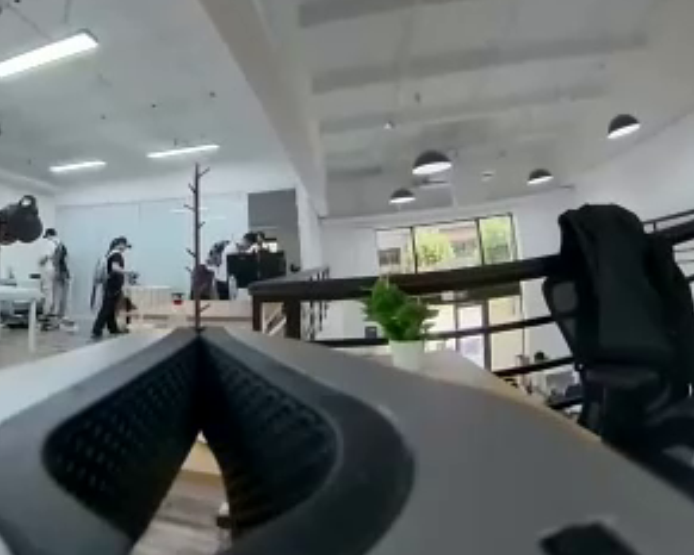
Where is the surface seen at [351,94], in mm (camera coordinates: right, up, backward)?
(222, 2788, -5317)

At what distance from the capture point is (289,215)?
6522 millimetres

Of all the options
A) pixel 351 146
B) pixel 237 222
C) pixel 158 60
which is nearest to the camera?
pixel 158 60

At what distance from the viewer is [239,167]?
6.315m

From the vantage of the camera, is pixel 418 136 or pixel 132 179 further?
pixel 418 136

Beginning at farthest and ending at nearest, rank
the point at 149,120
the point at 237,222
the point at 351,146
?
the point at 351,146 → the point at 237,222 → the point at 149,120

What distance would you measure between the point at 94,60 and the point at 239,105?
255.6 cm

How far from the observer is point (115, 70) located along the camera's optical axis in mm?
3428

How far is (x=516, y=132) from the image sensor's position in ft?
25.334

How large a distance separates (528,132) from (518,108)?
1.553 meters

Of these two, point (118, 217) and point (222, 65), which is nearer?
point (222, 65)

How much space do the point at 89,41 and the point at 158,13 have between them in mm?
1250

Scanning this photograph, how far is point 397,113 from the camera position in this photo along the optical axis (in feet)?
20.654

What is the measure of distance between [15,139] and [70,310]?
3.621 m

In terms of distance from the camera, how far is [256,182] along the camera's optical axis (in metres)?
6.386

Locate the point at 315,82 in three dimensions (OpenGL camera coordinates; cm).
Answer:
(-30.1, 280.6, -485.2)

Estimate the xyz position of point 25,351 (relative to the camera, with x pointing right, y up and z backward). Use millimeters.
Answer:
(-3798, -1270, -3485)

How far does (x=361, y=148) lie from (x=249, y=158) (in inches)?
99.51

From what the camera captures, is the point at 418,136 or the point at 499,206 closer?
the point at 418,136

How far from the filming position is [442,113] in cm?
639.9

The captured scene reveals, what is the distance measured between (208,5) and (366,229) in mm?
7352

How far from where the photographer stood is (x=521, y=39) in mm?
4569

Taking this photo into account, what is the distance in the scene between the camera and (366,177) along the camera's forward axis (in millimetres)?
8356
